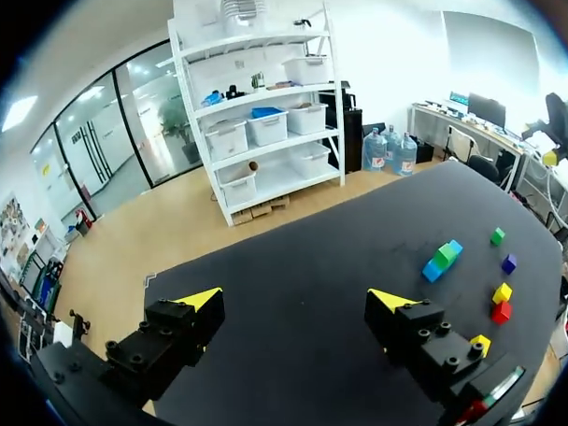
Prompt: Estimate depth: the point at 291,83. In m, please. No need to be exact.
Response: It's roughly 1.25 m from the lens.

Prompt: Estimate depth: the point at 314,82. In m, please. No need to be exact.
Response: It's roughly 1.22 m from the lens.

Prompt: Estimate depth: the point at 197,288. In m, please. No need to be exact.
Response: It's roughly 0.34 m from the lens.

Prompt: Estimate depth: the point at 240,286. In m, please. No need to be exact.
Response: It's roughly 0.34 m from the lens.

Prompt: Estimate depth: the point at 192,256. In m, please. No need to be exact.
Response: It's roughly 1.45 m from the lens.

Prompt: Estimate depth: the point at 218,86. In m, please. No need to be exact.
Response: It's roughly 1.39 m from the lens.

